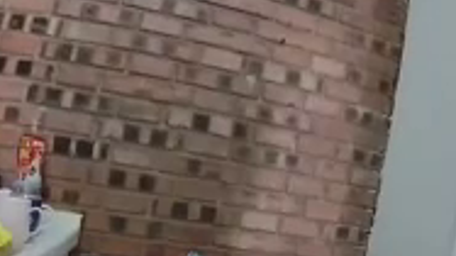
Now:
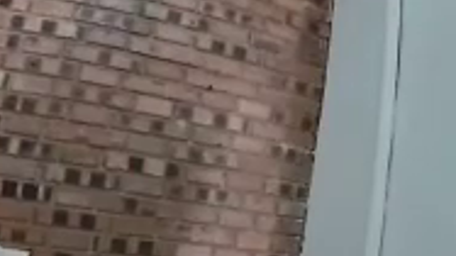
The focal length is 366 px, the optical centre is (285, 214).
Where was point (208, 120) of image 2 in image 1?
[279, 77]
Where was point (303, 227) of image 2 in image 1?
[375, 199]
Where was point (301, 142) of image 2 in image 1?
[377, 105]
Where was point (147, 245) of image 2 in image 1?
[210, 210]
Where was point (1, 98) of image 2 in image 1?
[54, 47]
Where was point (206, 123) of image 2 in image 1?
[277, 79]
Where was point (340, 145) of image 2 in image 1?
[424, 109]
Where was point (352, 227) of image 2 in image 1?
[438, 200]
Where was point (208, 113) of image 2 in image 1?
[280, 69]
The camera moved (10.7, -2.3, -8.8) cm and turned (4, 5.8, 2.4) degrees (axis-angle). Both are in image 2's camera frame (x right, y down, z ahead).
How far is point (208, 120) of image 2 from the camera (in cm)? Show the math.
Match in image 1: (279, 77)
Lens distortion: too large to triangulate
Depth by eye ≈ 110.8 cm
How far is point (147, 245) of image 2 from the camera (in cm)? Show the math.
Match in image 1: (210, 210)
Lens distortion: too large to triangulate
Depth by eye ≈ 104.8 cm
